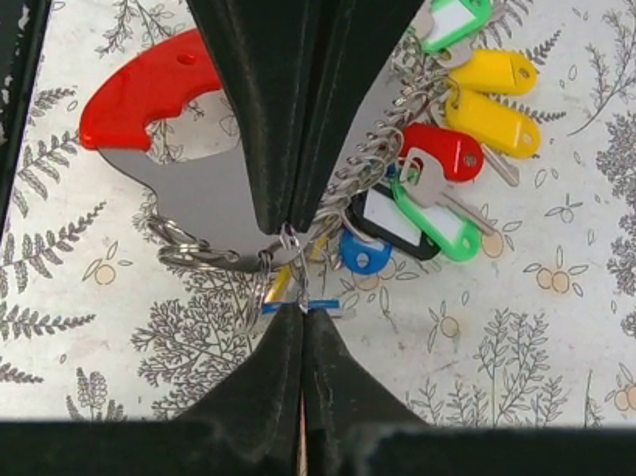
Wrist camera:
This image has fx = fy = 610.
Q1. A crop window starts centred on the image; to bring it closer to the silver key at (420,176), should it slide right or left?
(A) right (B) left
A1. (A)

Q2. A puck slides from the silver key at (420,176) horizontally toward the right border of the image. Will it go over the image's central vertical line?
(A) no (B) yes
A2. (A)

